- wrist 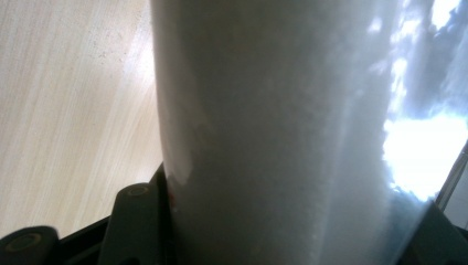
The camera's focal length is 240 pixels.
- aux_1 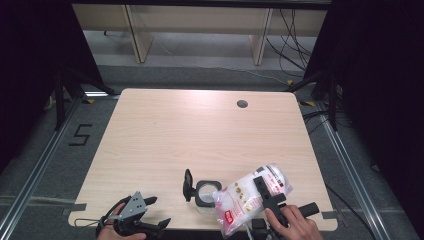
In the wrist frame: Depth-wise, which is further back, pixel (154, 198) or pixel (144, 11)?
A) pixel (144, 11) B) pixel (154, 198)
A

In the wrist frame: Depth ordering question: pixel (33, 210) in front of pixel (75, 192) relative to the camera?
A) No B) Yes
B

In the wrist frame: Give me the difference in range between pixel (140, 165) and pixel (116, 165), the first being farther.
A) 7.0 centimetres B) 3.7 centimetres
A

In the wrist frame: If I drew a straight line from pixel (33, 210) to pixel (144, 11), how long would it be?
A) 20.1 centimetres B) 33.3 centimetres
A

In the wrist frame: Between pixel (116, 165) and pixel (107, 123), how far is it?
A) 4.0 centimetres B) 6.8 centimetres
B

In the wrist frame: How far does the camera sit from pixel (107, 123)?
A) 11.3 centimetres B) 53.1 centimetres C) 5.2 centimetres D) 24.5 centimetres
D

